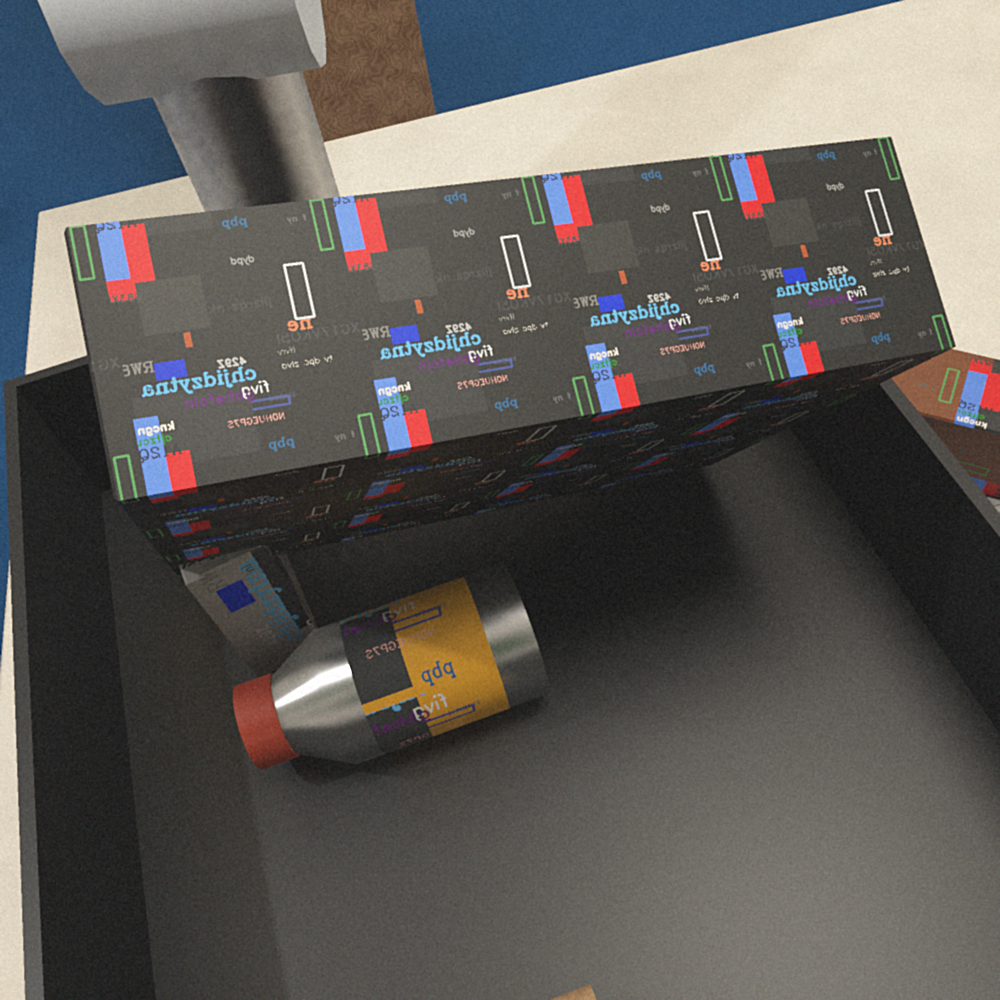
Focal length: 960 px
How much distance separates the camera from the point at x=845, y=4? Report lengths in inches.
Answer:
Seen from the camera, the point at x=845, y=4 lies at a depth of 86.4in.
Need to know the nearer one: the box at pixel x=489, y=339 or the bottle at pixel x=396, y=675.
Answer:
Checking the box at pixel x=489, y=339 against the bottle at pixel x=396, y=675, the one with less depth is the box.
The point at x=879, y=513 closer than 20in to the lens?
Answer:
yes
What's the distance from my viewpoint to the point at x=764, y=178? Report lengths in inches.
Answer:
The camera sees the point at x=764, y=178 at a depth of 9.8in.
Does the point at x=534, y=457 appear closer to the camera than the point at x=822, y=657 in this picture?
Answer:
yes
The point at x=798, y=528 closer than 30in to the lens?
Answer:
yes
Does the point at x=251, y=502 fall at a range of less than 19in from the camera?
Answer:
yes
